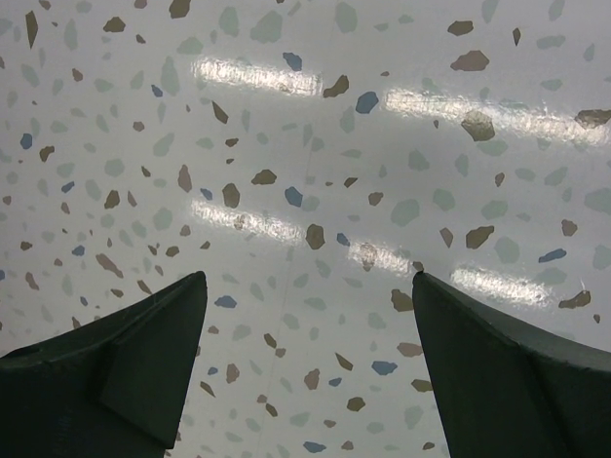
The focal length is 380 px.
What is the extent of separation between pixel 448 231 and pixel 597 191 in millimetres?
88

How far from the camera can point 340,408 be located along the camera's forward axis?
308 mm

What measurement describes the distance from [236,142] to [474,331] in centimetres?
22.8

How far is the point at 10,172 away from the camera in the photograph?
1.140 ft

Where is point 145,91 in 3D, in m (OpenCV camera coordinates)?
(-0.121, -0.104, 0.292)

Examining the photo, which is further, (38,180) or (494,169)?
(38,180)

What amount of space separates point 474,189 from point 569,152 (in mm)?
57

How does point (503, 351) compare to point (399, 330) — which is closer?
point (503, 351)

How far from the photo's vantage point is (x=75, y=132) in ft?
1.042

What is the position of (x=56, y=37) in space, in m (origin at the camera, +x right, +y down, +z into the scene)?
(-0.196, -0.150, 0.302)

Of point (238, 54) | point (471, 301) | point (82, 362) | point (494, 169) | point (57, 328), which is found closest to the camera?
point (82, 362)

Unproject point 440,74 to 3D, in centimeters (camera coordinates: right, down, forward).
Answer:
(8.3, -9.5, 23.4)

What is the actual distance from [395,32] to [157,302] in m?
0.214

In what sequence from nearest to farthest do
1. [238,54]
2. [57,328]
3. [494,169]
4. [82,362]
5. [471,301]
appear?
[82,362] → [471,301] → [494,169] → [238,54] → [57,328]

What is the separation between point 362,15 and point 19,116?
298 mm

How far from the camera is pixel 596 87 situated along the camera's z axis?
0.213 meters

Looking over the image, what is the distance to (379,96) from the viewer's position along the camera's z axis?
247mm

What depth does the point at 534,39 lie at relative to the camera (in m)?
0.216

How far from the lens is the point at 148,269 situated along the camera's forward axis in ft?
1.079

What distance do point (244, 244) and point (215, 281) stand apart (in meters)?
0.043

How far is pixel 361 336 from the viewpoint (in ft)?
0.947

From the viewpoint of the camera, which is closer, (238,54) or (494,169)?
(494,169)

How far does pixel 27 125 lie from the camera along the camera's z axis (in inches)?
12.98
